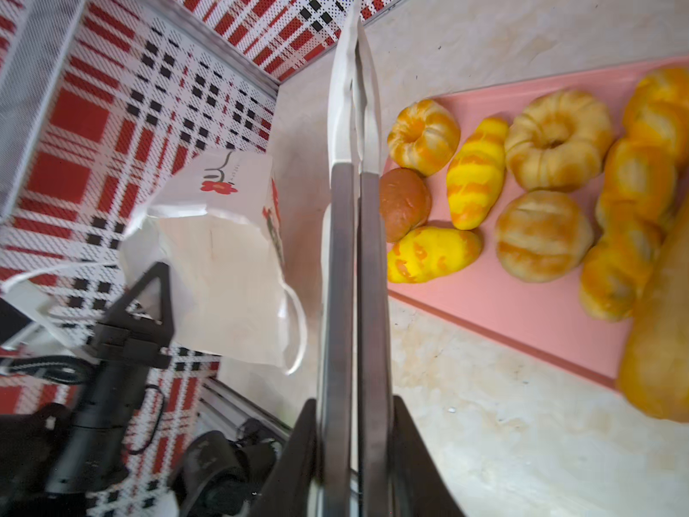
How far into the scene is the spot at pixel (250,390), counting from the camera? Answer in inches.
22.4
How distant is the spot at pixel (250,498) from the spot at pixel (250,390)? Answer in inches.
7.5
How long would a straight line from the spot at pixel (676,450) to the spot at pixel (25,22) be? Answer in inches.
36.7
Looking at this photo, what's the depth of the spot at pixel (250,498)? Answer in inches.
15.6
Could you estimate how far the spot at pixel (547,104) is from the camera? Answer in inches.
10.4
How far does the camera sit from the spot at pixel (676,450)? Answer in inches.
8.1
Camera-to-spot at pixel (169,157) range? Answer in inches.
25.5
